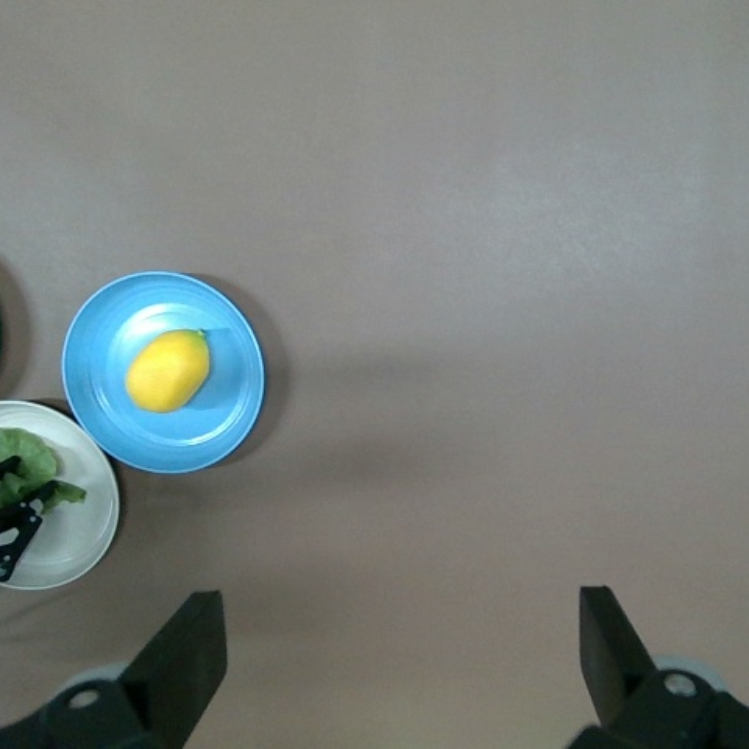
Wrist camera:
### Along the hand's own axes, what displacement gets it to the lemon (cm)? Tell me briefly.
Looks like 22.7 cm left, 2.5 cm up and 37.5 cm forward.

